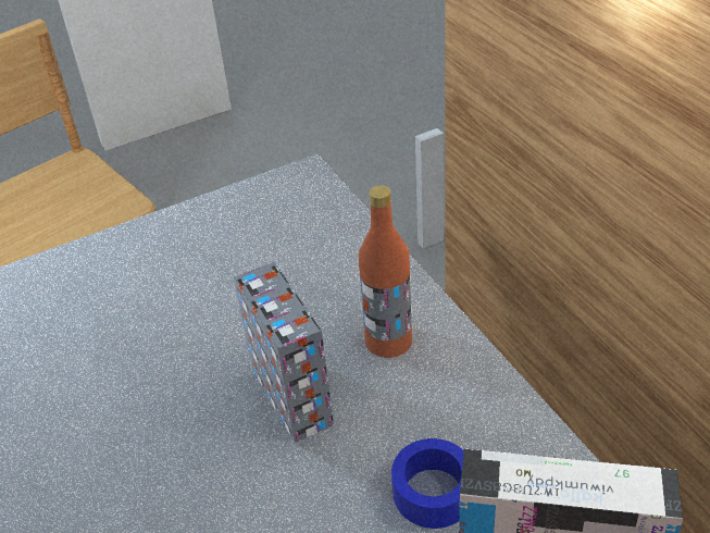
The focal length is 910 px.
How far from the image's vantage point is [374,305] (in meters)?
1.37

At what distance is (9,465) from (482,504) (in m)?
0.77

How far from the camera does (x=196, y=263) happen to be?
1639 millimetres

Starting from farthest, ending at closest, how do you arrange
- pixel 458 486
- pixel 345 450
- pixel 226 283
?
pixel 226 283, pixel 345 450, pixel 458 486

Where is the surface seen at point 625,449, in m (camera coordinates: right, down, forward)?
(0.540, 0.366, 1.831)

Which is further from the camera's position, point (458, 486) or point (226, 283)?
point (226, 283)

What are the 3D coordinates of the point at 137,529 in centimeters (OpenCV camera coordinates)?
(-29.7, 35.9, 123.4)

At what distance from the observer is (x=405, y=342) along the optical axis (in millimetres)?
1429

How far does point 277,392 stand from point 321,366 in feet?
0.30

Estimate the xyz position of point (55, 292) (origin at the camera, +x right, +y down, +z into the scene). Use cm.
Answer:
(-53.4, 4.6, 160.6)

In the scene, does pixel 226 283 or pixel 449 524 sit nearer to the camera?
pixel 449 524

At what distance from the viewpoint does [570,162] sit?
5.370ft

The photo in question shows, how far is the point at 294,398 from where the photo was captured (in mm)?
1267

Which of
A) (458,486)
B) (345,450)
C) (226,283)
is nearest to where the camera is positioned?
(458,486)

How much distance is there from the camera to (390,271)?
1.32 metres

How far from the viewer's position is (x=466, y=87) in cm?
187.0

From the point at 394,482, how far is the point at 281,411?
0.22 m

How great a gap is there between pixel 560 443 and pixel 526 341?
29.86 inches

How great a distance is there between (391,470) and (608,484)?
39.1 centimetres

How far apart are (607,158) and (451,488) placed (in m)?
0.63

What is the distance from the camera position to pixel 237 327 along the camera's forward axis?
151.0cm

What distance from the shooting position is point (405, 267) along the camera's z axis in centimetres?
133.0

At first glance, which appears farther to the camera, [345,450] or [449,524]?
[345,450]
